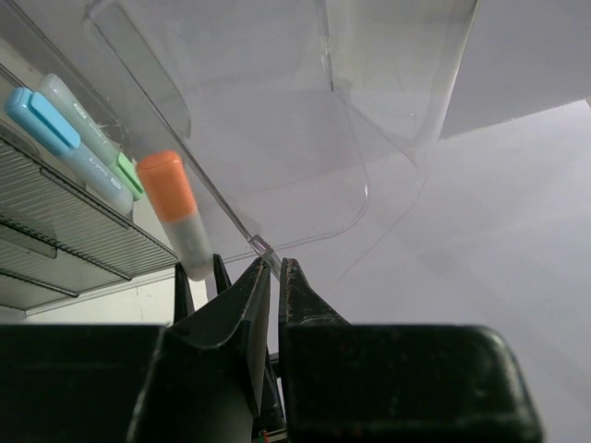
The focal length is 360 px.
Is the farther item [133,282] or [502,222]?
[502,222]

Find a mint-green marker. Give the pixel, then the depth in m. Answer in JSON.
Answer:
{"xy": [106, 149], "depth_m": 0.288}

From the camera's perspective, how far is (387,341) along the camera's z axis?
0.03 m

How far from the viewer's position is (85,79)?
310 millimetres

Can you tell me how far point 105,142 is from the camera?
11.35 inches

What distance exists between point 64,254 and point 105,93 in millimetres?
167

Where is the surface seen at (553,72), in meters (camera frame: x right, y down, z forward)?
(0.549, -0.316, 0.742)

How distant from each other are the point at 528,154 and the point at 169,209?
0.86 m

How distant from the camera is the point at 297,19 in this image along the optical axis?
308 mm

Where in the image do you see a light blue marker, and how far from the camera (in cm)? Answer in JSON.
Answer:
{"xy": [55, 129], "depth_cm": 22.9}

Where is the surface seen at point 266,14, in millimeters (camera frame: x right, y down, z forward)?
(-18, -175, 298)

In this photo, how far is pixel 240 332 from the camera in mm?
75

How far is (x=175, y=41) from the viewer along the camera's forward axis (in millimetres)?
303

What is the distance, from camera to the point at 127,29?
0.29 metres

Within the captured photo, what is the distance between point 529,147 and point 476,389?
3.164 feet

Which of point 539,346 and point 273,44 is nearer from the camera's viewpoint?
point 273,44

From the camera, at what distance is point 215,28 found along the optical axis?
30.1 centimetres

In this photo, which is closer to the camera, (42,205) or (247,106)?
(42,205)

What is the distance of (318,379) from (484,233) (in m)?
0.84
